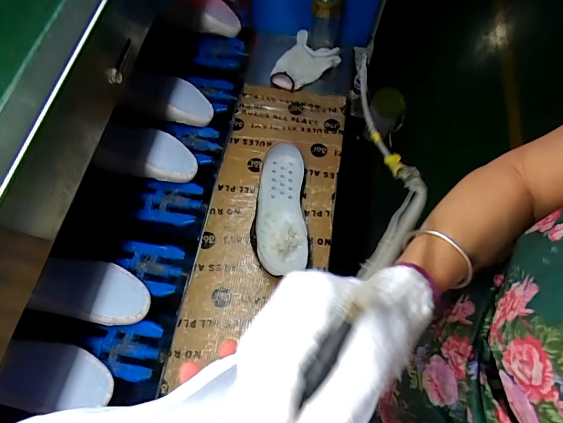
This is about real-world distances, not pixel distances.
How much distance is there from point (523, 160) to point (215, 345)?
48.2cm

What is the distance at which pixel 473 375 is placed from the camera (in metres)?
0.30

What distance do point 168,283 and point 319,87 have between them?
0.49 m

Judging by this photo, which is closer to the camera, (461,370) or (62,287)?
(461,370)

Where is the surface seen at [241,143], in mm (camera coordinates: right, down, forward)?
(-79, -132, 715)

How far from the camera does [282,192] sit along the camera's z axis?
26.21 inches

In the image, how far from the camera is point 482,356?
1.036 feet

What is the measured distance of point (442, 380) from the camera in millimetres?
340

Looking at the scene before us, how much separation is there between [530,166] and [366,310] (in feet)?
0.74

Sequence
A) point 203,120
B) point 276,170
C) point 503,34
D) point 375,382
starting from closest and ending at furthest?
point 375,382, point 276,170, point 203,120, point 503,34

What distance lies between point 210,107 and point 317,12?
27.3cm

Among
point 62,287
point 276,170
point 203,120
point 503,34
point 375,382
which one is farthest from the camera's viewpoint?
point 503,34

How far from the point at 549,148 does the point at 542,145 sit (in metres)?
0.01

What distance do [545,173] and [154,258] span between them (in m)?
0.60

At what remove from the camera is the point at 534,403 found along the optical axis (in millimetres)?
216

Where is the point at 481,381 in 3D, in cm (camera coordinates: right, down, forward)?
(16.7, 14.1, 30.4)

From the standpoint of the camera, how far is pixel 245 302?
1.991ft

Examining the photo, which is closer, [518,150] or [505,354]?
[505,354]

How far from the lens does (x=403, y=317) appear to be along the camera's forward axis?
22.8 centimetres

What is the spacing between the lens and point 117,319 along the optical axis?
594 mm

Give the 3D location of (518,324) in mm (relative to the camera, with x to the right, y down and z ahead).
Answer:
(151, 72, 233)

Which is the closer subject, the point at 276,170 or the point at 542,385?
the point at 542,385

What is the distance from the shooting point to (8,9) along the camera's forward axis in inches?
14.16
